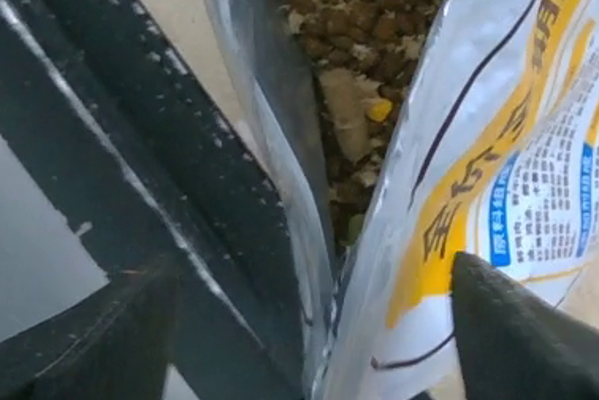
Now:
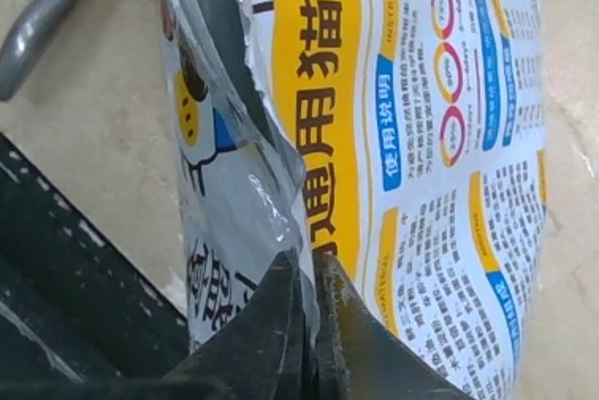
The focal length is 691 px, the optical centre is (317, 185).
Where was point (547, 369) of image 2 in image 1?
[595, 259]
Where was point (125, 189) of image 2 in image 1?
[213, 24]
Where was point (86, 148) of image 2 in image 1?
out of view
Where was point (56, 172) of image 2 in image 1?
out of view
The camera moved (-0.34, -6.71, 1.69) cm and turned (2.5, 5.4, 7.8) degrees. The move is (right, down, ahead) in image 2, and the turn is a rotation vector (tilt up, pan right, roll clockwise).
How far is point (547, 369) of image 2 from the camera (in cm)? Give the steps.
Match in image 1: (595, 259)
Lens distortion: small
With the camera's turn undone = (595, 259) rotated by (-2.5, -5.4, -7.8) degrees = (532, 254)
Parallax in y = 254 − 369 = -115 px
Pixels from centre = 254 − 185 = 69 px
Depth = (focal length × move down − pixels from centre × move ahead) / parallax = (691 × (-6.71) − 69 × 1.69) / (-115) = (-4636.61 − 116.61) / (-115) = -4753.22 / (-115) = 41.3 cm
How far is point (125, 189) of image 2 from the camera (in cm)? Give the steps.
Match in image 1: (213, 24)
Lens distortion: small
With the camera's turn undone = (213, 24) rotated by (-2.5, -5.4, -7.8) degrees = (127, 73)
Parallax in y = 73 − 189 = -116 px
Pixels from centre = 73 − 185 = -112 px
Depth = (focal length × move down − pixels from centre × move ahead) / parallax = (691 × (-6.71) − (-112) × 1.69) / (-116) = (-4636.61 − (-189.28)) / (-116) = -4447.33 / (-116) = 38.3 cm
